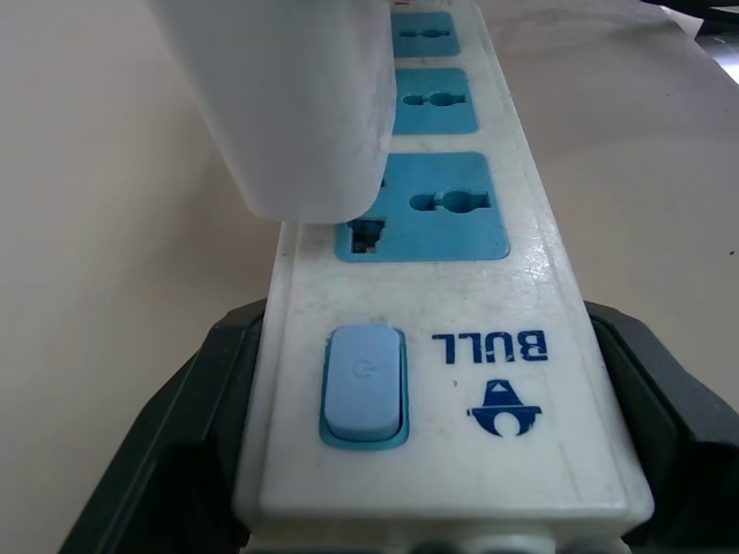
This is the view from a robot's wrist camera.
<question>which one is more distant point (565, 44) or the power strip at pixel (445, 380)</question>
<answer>Probably point (565, 44).</answer>
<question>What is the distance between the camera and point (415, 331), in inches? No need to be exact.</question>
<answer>The depth is 3 in.</answer>
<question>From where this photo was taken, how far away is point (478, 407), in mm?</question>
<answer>Somewhere near 65 mm.</answer>
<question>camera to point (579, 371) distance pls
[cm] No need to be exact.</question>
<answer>Somewhere near 7 cm.</answer>
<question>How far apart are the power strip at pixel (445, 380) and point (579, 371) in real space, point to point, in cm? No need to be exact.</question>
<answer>approx 2 cm</answer>
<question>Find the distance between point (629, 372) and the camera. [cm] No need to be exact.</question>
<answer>The depth is 7 cm.</answer>
